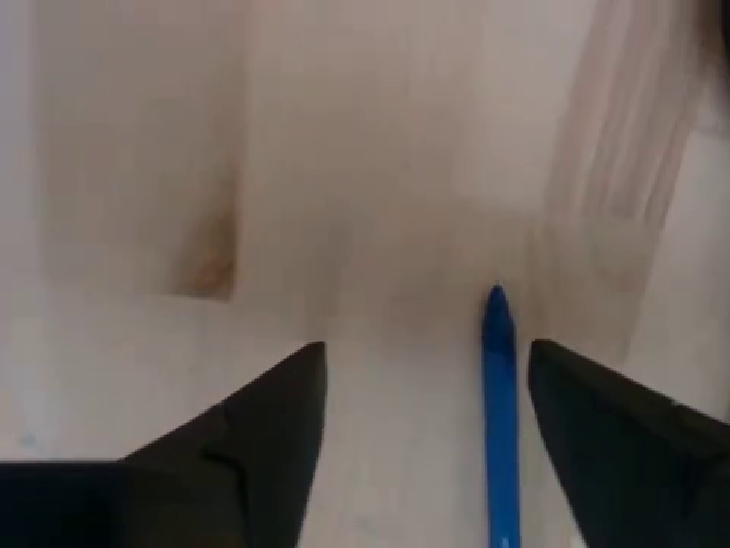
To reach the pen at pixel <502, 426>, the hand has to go right.
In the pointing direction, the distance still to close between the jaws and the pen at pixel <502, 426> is 0.6cm.
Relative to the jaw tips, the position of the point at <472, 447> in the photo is lower.
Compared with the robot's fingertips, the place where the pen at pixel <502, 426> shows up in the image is lower.
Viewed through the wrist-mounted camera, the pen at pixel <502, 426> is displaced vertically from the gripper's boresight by 2.2cm down.
